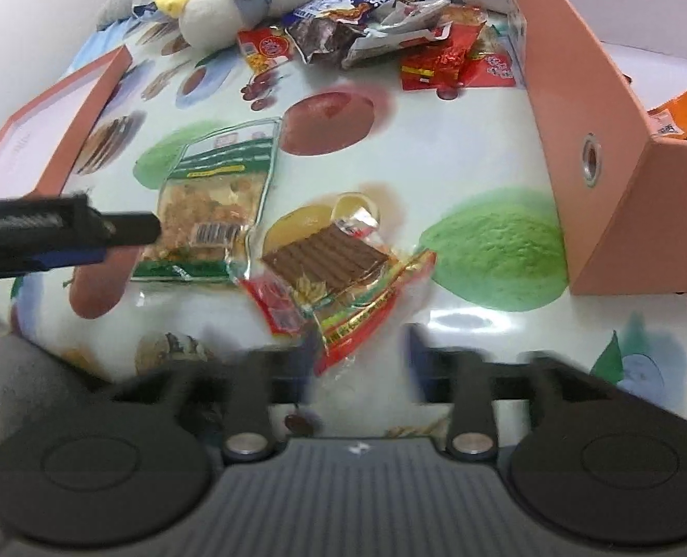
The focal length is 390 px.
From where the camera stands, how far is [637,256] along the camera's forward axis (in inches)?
5.68

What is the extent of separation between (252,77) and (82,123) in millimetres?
236

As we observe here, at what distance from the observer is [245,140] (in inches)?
11.56

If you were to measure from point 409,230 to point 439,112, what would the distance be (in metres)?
0.12

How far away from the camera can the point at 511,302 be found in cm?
19.9

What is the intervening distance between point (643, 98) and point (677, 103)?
0.230 ft

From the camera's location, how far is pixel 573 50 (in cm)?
14.5

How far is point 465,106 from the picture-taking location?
0.28 m

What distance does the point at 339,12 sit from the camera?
35.4 cm

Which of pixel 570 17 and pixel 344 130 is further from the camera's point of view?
pixel 344 130

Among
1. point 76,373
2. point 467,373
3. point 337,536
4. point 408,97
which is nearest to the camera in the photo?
point 337,536

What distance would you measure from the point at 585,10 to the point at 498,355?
0.36 meters

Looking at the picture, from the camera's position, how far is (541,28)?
0.634 ft

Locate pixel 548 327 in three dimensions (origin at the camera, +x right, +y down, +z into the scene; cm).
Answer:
(11.1, 2.9, 18.8)

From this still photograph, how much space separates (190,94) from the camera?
1.224ft

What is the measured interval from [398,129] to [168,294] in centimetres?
20.9

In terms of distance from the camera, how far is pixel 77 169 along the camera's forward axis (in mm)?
358

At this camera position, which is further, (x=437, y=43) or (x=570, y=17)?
(x=437, y=43)

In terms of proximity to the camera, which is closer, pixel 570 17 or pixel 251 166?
pixel 570 17

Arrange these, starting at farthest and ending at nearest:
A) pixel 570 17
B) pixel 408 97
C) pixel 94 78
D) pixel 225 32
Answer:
pixel 94 78, pixel 225 32, pixel 408 97, pixel 570 17

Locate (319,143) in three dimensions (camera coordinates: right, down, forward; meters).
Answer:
(-0.020, -0.105, 0.287)

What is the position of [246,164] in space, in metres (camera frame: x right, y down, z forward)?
(-0.074, -0.085, 0.275)

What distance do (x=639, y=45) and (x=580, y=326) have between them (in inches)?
13.80
